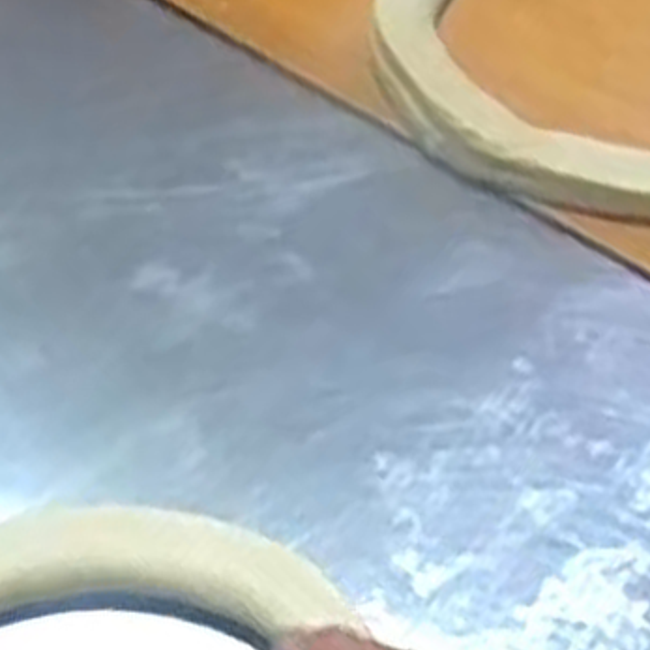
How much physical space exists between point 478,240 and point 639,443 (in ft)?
0.38

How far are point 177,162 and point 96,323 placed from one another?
0.09 meters

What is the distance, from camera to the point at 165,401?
56.5 cm

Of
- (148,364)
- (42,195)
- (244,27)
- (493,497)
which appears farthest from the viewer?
(244,27)

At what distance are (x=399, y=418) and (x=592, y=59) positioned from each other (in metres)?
0.23

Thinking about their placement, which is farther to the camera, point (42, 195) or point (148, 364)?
point (42, 195)

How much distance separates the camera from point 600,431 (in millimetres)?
531

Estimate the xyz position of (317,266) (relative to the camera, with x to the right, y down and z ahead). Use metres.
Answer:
(-0.003, -0.024, 0.594)

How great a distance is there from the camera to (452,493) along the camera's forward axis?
524mm

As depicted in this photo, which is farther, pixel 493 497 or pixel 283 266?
pixel 283 266

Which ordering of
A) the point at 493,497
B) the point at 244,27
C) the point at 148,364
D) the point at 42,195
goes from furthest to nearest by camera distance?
1. the point at 244,27
2. the point at 42,195
3. the point at 148,364
4. the point at 493,497

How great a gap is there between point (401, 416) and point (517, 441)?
4.6 cm

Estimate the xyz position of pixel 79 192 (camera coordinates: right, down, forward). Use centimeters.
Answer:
(-10.8, -5.9, 64.3)

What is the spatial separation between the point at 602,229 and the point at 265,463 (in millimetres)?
169

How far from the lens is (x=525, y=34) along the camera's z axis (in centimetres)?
67.6

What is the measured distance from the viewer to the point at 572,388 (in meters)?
0.55

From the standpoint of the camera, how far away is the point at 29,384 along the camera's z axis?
573 millimetres

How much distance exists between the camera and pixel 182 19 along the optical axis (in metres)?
0.71

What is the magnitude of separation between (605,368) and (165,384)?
0.17m

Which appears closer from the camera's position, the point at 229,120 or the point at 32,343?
the point at 32,343

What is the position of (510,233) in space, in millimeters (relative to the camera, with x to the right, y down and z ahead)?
(78, -38, 599)

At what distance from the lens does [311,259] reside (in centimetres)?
59.7

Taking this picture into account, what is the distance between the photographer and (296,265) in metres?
0.60
